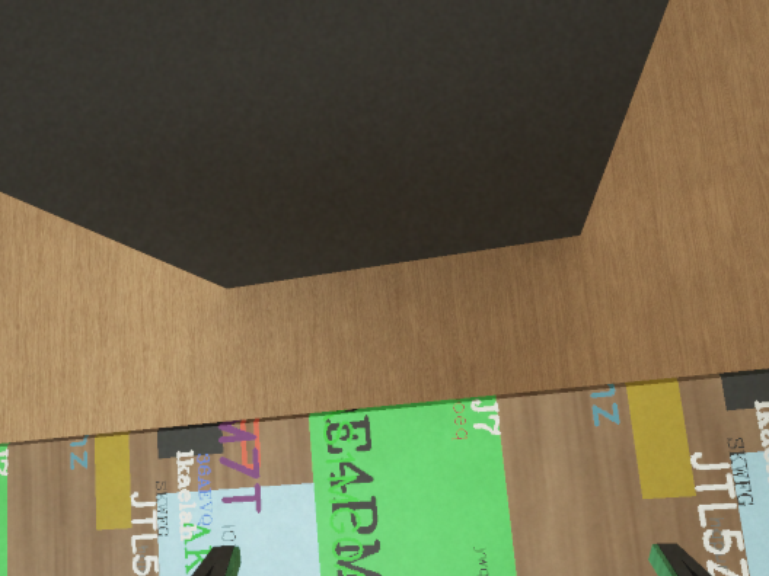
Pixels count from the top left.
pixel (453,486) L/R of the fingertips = right
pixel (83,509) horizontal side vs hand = left
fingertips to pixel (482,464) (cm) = 13.1
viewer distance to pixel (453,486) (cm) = 25.1
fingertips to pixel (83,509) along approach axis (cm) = 14.3
